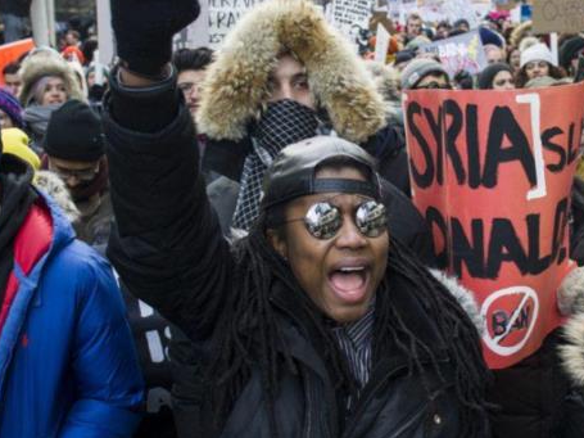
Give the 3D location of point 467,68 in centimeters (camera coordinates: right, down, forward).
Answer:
(210, -180, 986)

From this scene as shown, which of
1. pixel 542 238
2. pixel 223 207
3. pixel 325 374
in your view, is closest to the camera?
pixel 325 374

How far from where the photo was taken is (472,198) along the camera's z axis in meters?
2.36

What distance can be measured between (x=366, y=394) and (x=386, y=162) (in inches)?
62.5

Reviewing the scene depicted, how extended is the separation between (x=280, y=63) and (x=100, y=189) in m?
1.12

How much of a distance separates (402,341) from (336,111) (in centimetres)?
133

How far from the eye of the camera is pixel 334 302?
6.19 feet

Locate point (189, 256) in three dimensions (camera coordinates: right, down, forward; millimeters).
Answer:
(-217, 79, 1837)

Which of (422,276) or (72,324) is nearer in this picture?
(422,276)

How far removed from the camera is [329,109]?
121 inches

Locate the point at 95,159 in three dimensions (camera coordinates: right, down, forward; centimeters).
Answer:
(-82, -25, 366)

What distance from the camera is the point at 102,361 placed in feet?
8.35

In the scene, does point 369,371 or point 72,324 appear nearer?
point 369,371

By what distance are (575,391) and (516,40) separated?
941cm

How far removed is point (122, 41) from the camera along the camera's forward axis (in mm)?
1633

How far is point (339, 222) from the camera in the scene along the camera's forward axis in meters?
1.87

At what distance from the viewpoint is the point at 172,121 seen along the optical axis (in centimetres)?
173

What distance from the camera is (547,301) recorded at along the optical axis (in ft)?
7.96

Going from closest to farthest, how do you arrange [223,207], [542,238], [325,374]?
1. [325,374]
2. [542,238]
3. [223,207]

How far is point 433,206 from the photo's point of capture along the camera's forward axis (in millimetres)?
2494

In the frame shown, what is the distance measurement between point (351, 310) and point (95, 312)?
37.2 inches

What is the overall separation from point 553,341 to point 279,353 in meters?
1.03

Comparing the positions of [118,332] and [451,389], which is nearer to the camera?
[451,389]
